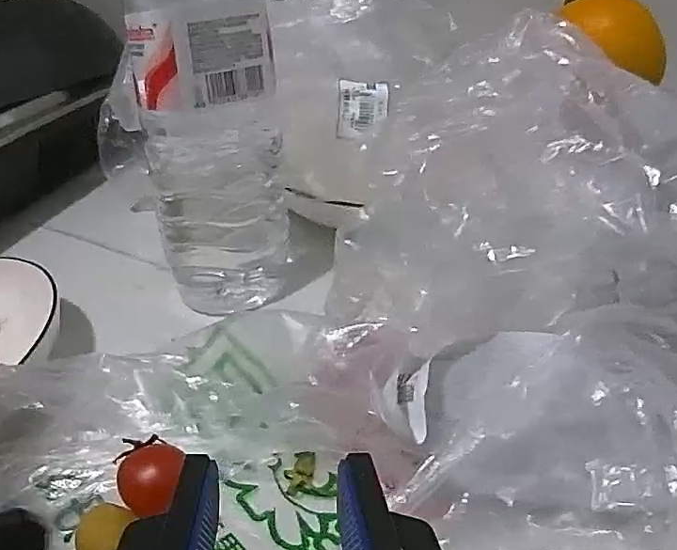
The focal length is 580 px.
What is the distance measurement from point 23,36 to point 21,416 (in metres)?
0.41

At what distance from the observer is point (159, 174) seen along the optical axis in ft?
0.86

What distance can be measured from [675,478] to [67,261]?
36.4 centimetres

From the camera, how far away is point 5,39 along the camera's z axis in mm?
426

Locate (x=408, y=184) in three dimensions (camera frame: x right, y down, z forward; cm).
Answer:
(2.3, -3.0, 18.8)

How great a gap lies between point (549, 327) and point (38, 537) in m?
0.15

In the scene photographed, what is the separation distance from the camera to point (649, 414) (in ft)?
0.41

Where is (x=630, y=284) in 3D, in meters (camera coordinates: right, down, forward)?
(0.077, 0.001, 0.138)

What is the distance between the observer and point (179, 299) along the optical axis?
310mm

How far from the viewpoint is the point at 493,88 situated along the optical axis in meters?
0.17

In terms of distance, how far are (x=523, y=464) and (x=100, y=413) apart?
15.4cm

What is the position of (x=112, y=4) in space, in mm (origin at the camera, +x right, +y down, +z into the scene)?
(-260, -330, 602)

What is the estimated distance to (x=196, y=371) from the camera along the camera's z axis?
22.0 centimetres

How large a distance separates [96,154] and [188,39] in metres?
0.35

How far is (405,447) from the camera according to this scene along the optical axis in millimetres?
153

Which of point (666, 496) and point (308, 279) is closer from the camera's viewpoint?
point (666, 496)

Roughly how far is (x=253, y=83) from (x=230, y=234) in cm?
7.2

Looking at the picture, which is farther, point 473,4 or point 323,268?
point 473,4

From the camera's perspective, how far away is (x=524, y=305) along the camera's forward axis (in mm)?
165

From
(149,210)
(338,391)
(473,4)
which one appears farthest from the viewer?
(473,4)

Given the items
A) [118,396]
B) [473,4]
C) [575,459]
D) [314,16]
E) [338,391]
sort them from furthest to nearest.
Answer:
[473,4] → [314,16] → [118,396] → [338,391] → [575,459]

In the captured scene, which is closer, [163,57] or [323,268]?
[163,57]

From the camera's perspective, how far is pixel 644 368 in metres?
0.13
